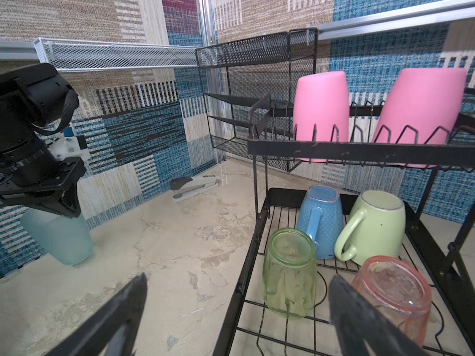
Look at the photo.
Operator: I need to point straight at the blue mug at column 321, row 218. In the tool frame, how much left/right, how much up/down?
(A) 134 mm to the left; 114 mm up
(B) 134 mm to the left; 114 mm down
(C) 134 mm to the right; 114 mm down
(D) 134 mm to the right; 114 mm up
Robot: C
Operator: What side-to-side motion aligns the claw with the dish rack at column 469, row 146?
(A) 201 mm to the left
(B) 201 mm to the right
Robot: B
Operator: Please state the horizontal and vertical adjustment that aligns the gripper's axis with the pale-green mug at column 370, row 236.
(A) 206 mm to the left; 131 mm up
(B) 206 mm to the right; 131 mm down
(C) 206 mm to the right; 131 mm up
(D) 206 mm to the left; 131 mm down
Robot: B
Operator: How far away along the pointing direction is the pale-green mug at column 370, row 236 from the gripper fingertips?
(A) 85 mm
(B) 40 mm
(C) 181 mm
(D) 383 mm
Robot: C
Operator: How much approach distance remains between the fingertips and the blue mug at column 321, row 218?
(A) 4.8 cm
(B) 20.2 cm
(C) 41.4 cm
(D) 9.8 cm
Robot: B
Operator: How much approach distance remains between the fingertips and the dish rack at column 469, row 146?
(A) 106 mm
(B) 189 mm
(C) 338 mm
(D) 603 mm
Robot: A
